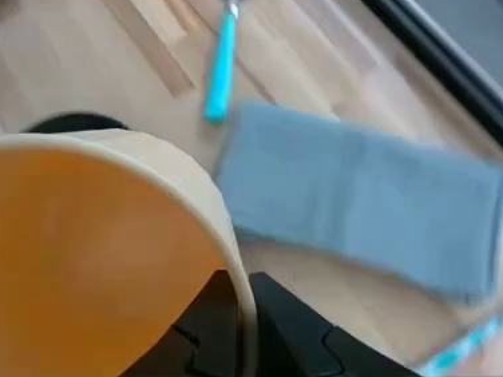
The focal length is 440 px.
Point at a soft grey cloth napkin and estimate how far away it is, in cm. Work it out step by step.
Pixel: (347, 191)
Edge pixels: (224, 156), (498, 238)
Size in the image = sqrt((498 - 224)^2 + (238 - 156)^2) = 286 px
Physical size: about 22.6 cm
Distance = focal length * physical size / size in the image = 440 * 22.6 / 286 = 34.8 cm
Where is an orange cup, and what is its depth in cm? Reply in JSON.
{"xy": [34, 254], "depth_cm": 13.9}
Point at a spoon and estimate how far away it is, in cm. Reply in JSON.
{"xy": [221, 80], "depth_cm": 38.8}
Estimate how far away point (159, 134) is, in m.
0.386
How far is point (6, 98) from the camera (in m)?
0.400
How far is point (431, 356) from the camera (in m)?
0.328
